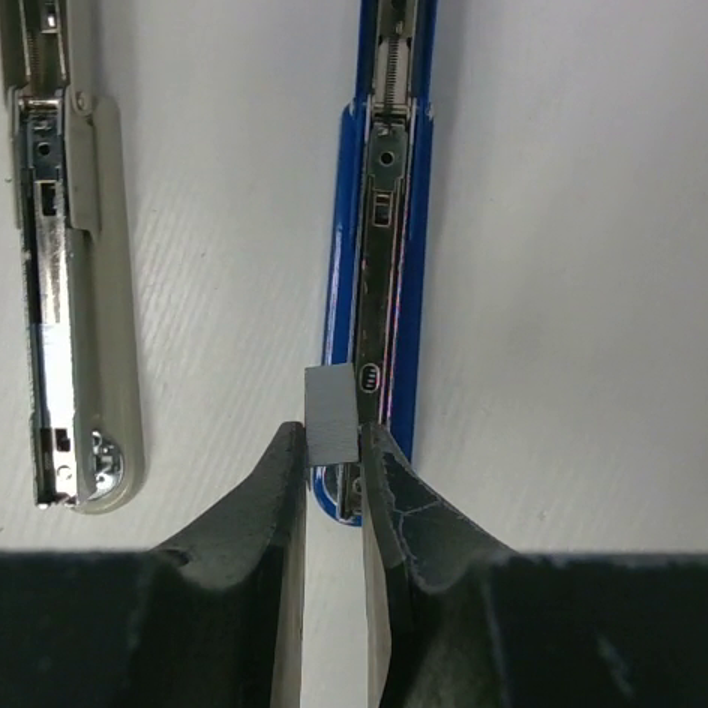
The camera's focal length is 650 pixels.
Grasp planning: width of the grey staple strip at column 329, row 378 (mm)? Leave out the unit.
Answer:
12
